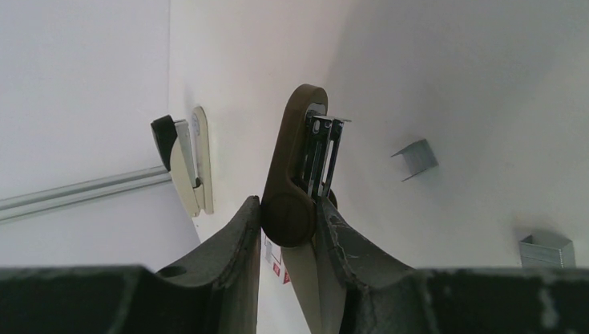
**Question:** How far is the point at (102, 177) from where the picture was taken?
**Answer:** The camera is 0.665 m from the point at (102, 177).

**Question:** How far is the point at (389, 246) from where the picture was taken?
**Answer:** The camera is 0.183 m from the point at (389, 246).

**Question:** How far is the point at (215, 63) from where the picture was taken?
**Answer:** The camera is 0.347 m from the point at (215, 63).

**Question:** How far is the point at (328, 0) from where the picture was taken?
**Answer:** The camera is 0.181 m from the point at (328, 0).

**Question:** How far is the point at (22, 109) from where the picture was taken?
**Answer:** The camera is 0.477 m from the point at (22, 109).

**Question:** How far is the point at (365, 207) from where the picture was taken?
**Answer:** The camera is 0.194 m from the point at (365, 207).

